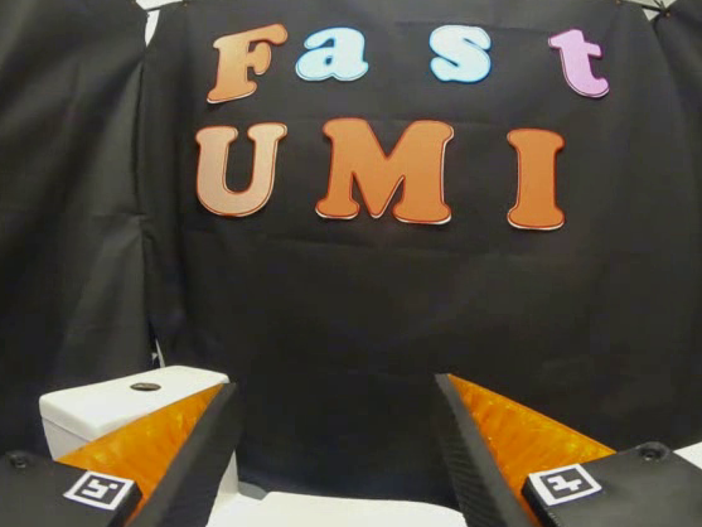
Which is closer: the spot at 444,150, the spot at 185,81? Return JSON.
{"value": "spot at 444,150"}

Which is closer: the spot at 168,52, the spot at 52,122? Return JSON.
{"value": "spot at 52,122"}

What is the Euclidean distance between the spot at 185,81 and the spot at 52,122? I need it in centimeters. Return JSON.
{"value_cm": 53.7}

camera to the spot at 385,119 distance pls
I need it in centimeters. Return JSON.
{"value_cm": 113.7}

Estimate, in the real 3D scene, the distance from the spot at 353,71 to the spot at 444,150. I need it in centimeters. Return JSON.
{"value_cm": 41.4}

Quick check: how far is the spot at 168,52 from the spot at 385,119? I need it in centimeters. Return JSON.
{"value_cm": 90.4}

